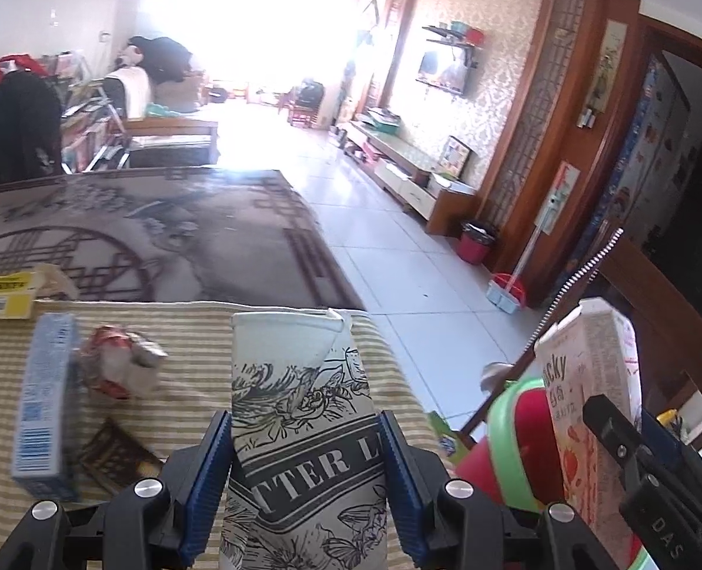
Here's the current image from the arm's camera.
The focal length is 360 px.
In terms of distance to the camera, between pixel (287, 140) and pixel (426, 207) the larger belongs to pixel (287, 140).
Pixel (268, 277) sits 43 centimeters from the camera.
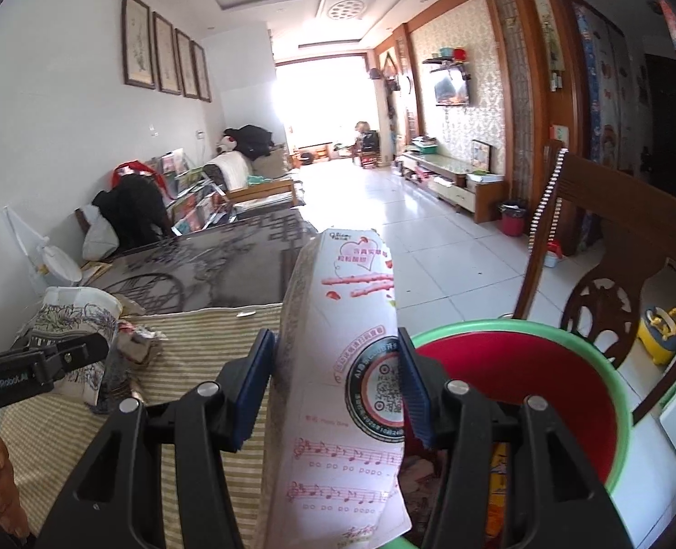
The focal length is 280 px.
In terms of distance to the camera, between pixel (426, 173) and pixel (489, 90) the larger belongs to pixel (426, 173).
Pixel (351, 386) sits 9 centimeters from the camera.
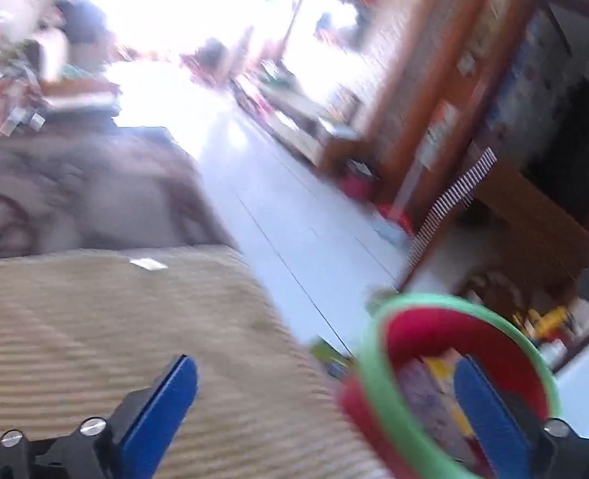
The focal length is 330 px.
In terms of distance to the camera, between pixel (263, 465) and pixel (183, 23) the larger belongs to pixel (183, 23).
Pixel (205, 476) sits 18 centimeters from the camera.
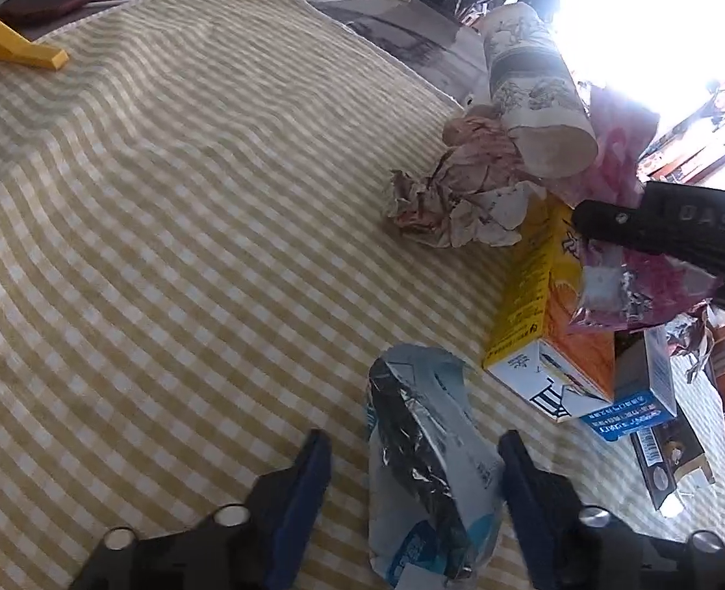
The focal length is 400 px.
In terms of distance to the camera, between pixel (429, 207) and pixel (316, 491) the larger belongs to pixel (429, 207).
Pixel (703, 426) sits 28 centimeters from the camera.
